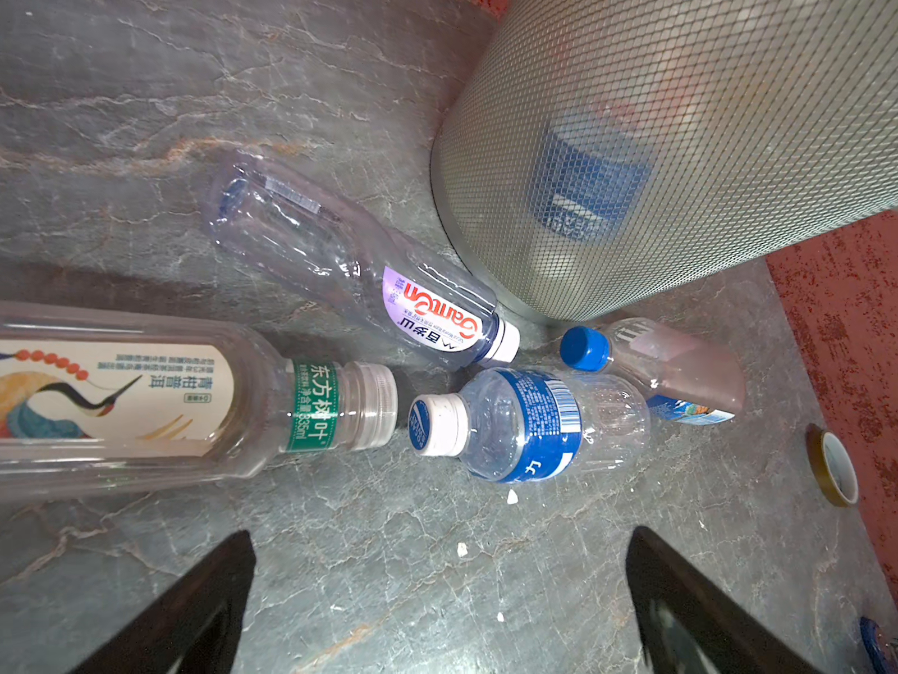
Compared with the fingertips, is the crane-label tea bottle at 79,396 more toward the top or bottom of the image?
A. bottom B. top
B
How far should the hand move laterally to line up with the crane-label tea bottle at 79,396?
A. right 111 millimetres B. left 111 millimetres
B
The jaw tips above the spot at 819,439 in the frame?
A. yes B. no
B
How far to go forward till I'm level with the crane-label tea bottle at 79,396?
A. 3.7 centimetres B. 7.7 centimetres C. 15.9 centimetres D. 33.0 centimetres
A
